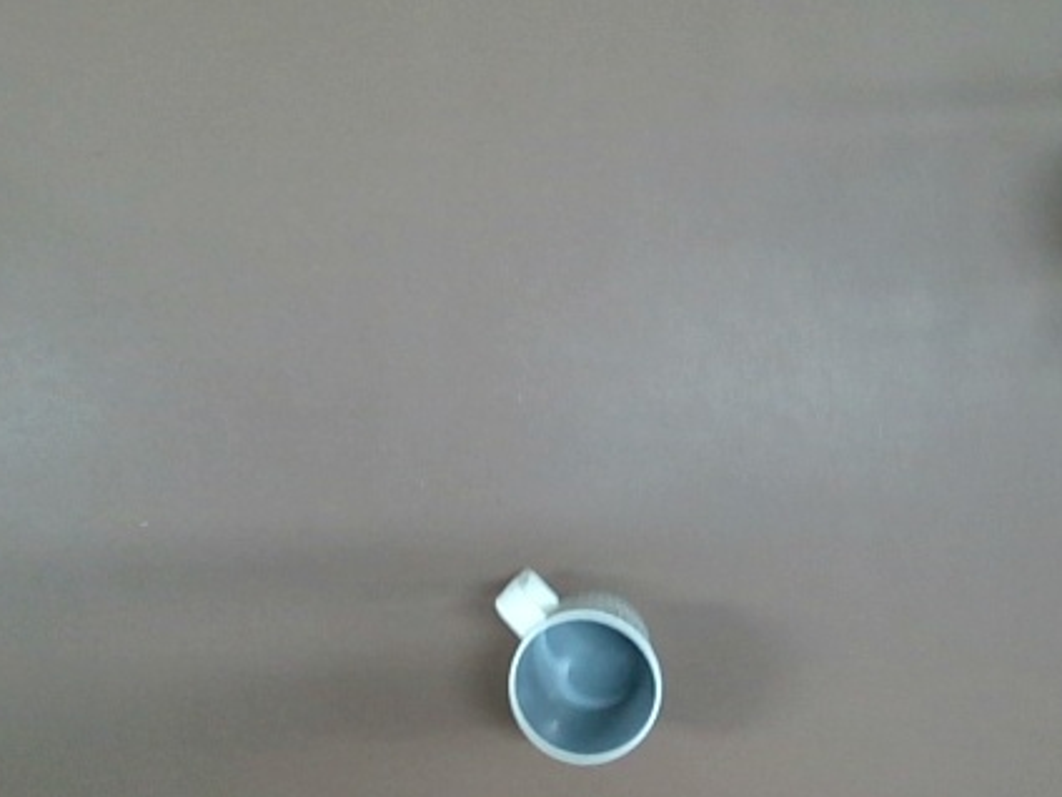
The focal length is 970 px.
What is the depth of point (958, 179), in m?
0.57
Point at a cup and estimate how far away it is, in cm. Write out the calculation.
Pixel: (584, 670)
Endpoints: (573, 598), (597, 762)
Apparent size = √((597 − 573)² + (762 − 598)²) = 166 px
Actual size ≈ 9.3 cm
Distance = focal length × actual size / apparent size = 970 × 9.3 / 166 = 54.3 cm
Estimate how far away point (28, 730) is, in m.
0.63
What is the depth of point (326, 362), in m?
0.60
